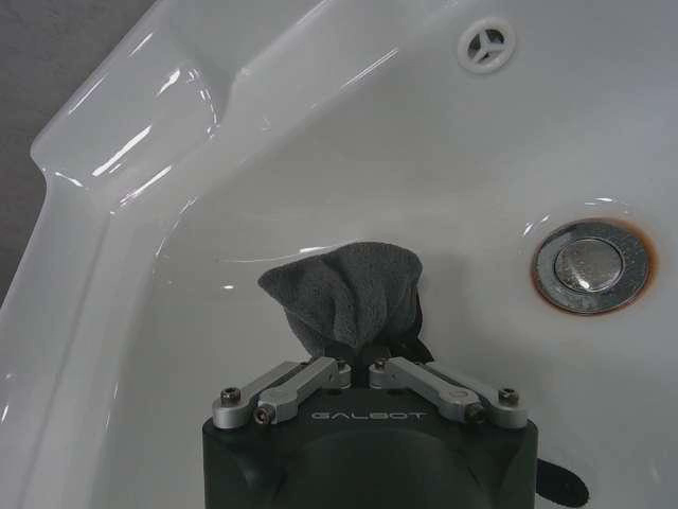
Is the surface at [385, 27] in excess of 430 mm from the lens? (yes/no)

No

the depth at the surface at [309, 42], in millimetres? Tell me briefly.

In this image, the depth of the surface at [309, 42] is roughly 273 mm.

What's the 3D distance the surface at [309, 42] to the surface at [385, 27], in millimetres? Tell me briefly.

Measured point to point, the surface at [309, 42] and the surface at [385, 27] are 58 mm apart.

